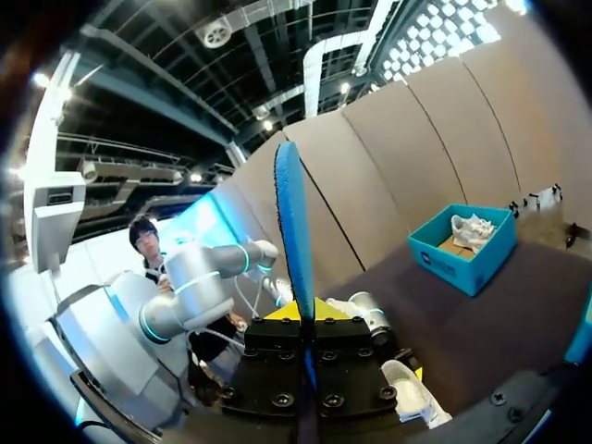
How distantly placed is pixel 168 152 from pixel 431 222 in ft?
18.951

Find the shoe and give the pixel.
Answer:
(407, 393)

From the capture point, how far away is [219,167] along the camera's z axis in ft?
20.055

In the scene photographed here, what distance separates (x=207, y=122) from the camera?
4.344m

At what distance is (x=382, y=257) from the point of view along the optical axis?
6.114 ft

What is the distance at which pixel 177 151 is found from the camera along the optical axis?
426.2cm

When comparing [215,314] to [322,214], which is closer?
[215,314]

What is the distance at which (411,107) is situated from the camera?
59.03 inches

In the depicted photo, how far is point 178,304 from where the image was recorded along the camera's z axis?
33.1 cm

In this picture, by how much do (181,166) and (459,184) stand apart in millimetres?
6738

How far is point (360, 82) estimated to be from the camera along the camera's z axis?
4611 millimetres

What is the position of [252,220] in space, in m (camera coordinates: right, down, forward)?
(-0.596, -0.075, 2.012)

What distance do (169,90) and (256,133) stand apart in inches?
128.33

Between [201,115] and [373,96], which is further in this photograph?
[201,115]

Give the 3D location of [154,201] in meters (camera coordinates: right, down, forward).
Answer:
(-4.973, -0.853, 4.799)

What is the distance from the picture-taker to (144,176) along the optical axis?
12.437ft

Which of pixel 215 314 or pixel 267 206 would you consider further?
pixel 267 206

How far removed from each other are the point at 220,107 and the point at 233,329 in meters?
5.380

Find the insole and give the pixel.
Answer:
(291, 232)
